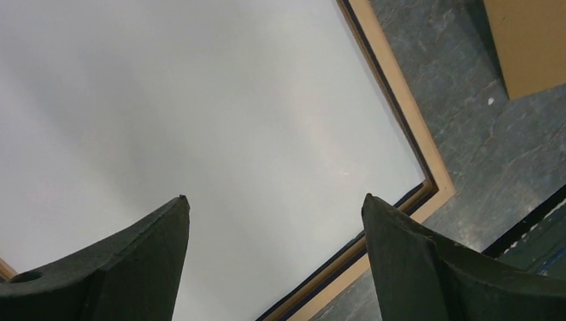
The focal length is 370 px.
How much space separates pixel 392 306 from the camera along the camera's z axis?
0.112m

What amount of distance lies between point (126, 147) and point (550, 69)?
0.378m

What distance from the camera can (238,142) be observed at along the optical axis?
28.8cm

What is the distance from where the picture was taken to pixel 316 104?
0.305 metres

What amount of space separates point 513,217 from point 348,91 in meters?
0.260

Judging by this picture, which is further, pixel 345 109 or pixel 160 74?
pixel 345 109

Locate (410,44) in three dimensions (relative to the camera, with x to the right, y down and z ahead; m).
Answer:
(0.113, -0.102, 0.326)

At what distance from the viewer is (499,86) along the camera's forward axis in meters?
0.372

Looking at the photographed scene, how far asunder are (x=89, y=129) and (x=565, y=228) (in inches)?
20.66

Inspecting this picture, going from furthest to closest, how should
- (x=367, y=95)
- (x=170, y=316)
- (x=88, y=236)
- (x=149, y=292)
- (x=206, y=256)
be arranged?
(x=367, y=95)
(x=206, y=256)
(x=88, y=236)
(x=170, y=316)
(x=149, y=292)

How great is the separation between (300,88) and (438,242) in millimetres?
218

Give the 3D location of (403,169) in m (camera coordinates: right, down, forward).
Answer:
(0.111, 0.009, 0.344)

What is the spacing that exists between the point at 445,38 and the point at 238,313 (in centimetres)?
30.6

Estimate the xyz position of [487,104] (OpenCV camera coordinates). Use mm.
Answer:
(205, -56, 370)

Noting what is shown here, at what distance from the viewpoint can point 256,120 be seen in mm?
290

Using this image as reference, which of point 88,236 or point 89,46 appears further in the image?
point 88,236

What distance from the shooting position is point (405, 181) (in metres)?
0.346

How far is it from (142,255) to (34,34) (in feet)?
0.678

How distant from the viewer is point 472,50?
1.152 feet

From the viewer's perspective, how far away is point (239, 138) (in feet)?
0.945

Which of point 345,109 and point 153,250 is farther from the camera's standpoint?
point 345,109

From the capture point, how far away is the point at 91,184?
0.257 metres

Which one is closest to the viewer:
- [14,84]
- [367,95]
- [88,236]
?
[14,84]
